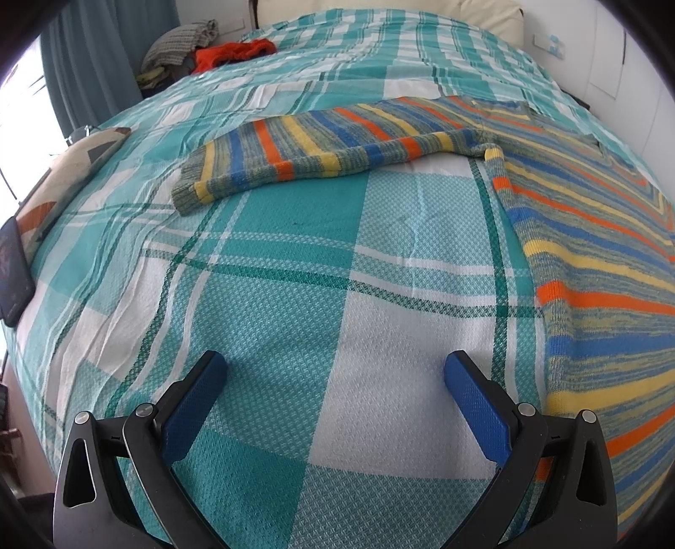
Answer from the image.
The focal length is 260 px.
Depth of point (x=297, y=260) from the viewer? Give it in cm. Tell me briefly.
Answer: 11.6 cm, roughly.
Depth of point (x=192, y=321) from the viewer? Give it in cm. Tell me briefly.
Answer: 10.2 cm, roughly.
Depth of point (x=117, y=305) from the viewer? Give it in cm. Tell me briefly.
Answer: 11.0 cm, roughly.
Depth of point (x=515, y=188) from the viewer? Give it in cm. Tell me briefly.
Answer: 12.9 cm, roughly.
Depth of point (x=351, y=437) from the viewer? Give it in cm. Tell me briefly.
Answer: 7.3 cm, roughly.
